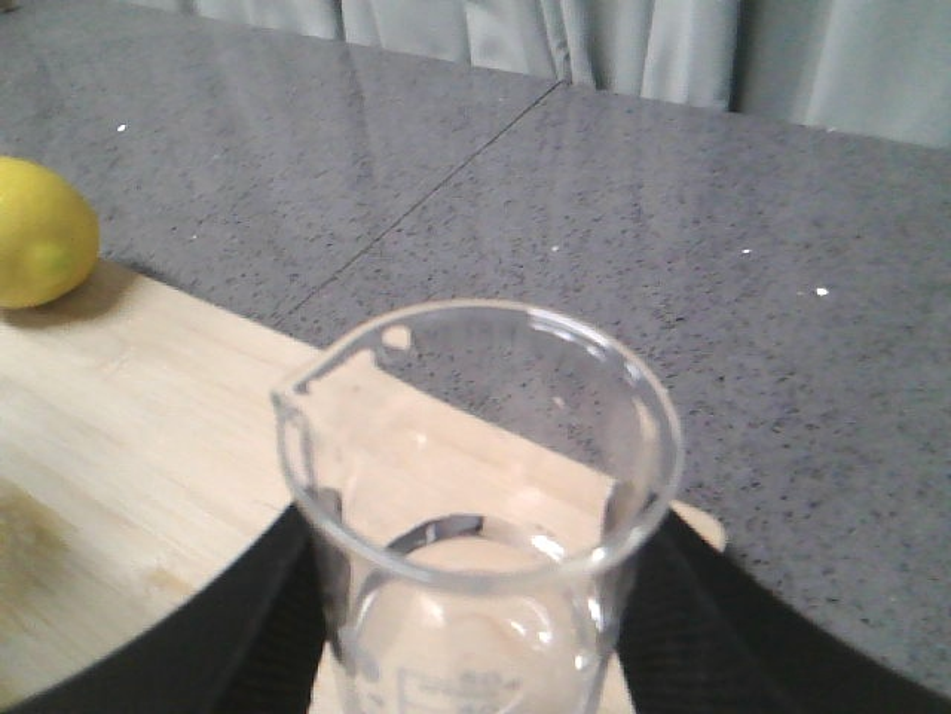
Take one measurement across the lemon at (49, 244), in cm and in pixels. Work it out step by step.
True span ≈ 5.6 cm
Opposite edges: (49, 170), (49, 299)
Span in pixels = 299 − 170 = 129 px
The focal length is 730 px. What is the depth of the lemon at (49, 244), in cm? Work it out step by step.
Depth = focal length × true span ÷ span in pixels = 730 × 5.6 ÷ 129 = 31.7 cm
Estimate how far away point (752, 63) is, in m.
0.47
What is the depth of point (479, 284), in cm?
35.9
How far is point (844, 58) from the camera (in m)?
0.42
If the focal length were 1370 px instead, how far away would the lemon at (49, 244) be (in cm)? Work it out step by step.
Depth = focal length × true span ÷ span in pixels = 1370 × 5.6 ÷ 129 = 59.5 cm
